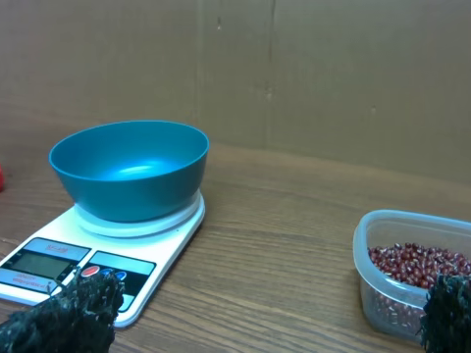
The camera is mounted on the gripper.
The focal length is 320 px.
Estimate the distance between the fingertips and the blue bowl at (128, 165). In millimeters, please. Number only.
392
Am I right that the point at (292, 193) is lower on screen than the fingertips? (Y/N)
N
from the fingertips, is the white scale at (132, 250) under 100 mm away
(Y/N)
N
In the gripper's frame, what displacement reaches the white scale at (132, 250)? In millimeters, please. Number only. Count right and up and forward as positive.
-149, -135, 192
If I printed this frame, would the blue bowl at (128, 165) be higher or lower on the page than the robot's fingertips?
higher
